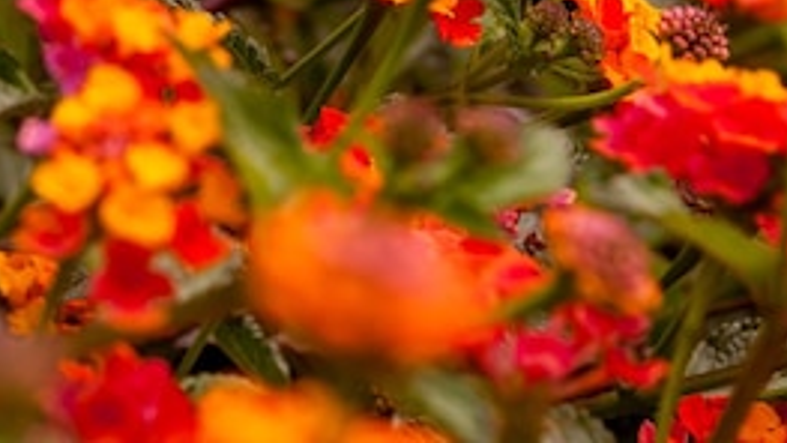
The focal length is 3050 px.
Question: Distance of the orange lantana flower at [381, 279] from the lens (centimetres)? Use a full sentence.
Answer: Seen from the camera, the orange lantana flower at [381, 279] lies at a depth of 31.1 centimetres.

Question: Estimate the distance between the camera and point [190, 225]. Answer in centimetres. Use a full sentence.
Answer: From where the picture was taken, point [190, 225] is about 35.8 centimetres away.

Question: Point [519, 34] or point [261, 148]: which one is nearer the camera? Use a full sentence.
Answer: In the comparison between point [519, 34] and point [261, 148], the closer to the camera is point [261, 148].

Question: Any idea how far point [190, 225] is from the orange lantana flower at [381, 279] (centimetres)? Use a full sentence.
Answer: From point [190, 225] to the orange lantana flower at [381, 279] it is 5.1 centimetres.

